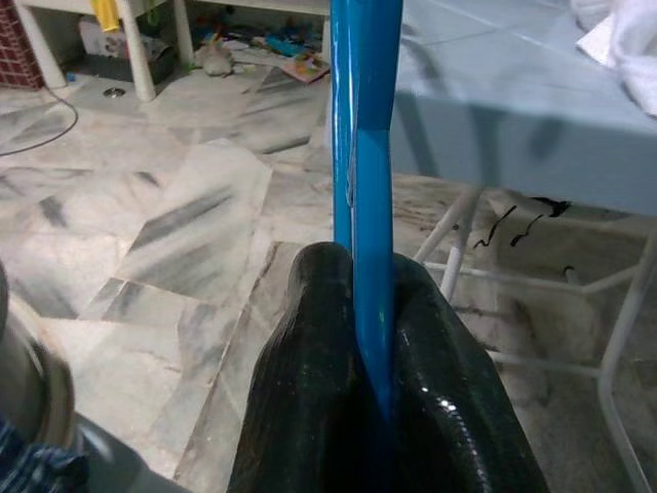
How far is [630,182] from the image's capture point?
19.3 cm

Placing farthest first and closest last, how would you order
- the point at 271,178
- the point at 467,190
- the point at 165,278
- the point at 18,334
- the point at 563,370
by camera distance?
the point at 271,178 → the point at 165,278 → the point at 563,370 → the point at 467,190 → the point at 18,334

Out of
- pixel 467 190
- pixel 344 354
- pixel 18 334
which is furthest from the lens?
pixel 467 190

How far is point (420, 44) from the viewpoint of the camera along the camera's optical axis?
0.24 metres

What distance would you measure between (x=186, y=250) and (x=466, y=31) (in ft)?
3.29

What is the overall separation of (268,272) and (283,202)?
0.965ft

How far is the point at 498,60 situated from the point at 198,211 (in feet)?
3.73

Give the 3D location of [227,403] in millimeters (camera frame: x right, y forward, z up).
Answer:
(-212, 857, -318)

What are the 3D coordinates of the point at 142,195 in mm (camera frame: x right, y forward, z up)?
(-583, 1290, 159)

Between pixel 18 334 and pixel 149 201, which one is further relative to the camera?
pixel 149 201

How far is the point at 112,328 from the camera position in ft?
3.13

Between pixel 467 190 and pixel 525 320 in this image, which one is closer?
pixel 467 190

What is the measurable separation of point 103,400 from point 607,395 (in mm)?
990

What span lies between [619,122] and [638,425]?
3.206ft

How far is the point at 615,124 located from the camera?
0.600 feet

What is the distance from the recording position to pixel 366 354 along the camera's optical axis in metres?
0.06

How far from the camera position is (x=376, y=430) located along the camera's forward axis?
62 millimetres

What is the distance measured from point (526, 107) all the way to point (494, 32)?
0.416 feet

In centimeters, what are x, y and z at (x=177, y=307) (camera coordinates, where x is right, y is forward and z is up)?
(-37.0, 100.8, -14.5)

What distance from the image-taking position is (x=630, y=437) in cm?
86.9

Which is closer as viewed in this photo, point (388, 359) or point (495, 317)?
point (388, 359)

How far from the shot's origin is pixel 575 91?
207 mm

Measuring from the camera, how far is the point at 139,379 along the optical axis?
87.6 cm
